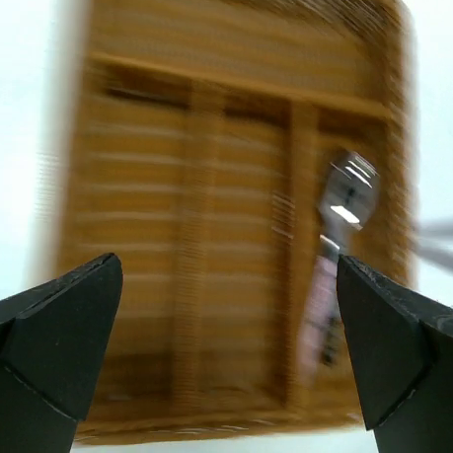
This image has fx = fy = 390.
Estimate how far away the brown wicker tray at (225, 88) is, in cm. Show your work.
Real span ~ 28.6 cm
Opposite edges: (64, 211), (409, 211)
Apparent span = 409 - 64 = 345 px
Depth = focal length * real span / apparent span = 390 * 28.6 / 345 = 32.3 cm
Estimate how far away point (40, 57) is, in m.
0.33
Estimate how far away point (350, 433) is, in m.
0.37
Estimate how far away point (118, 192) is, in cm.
32.5
